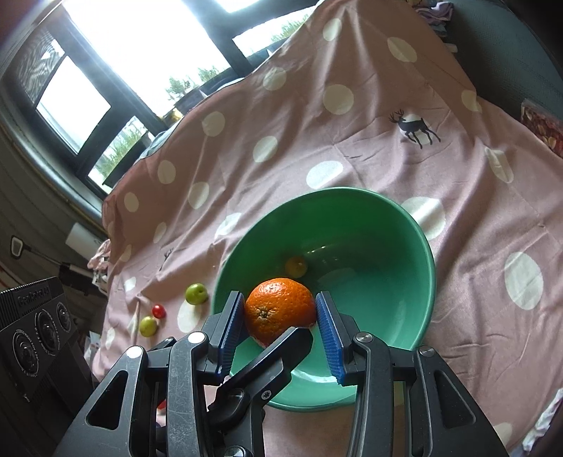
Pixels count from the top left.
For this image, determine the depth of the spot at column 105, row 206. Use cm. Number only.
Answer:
59.4
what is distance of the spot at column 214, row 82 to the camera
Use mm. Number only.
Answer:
947
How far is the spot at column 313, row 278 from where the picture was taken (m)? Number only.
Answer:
0.255
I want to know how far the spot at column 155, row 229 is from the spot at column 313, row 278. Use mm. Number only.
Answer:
562
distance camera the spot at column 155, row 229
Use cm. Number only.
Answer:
60.3
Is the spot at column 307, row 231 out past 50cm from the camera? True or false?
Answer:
false
